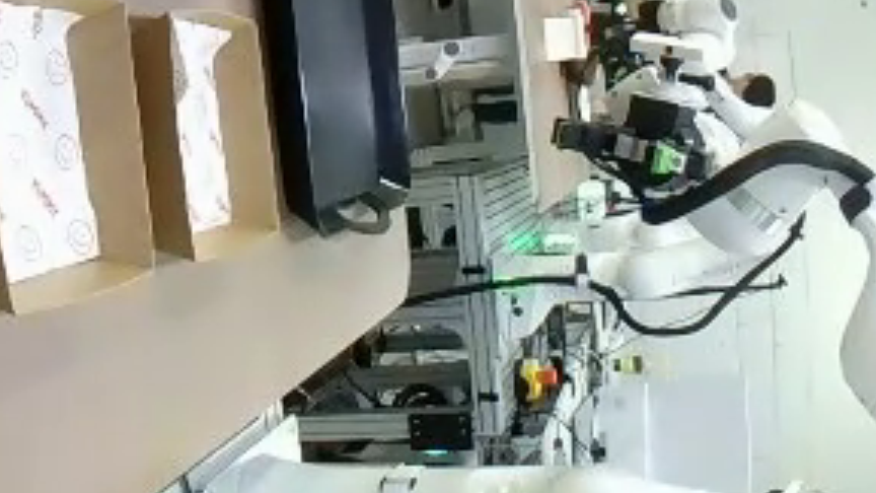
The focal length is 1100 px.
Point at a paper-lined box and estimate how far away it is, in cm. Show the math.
Location: (187, 104)
Endpoints: (192, 14), (222, 252)
Size in pixels = √((222 - 192)² + (252 - 14)²) = 240 px
True size ≈ 15.3 cm
Depth = focal length · true size / size in pixels = 1100 · 15.3 / 240 = 70.1 cm
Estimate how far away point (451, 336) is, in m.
2.681
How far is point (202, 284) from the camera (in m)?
0.684
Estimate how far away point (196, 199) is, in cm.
68.3
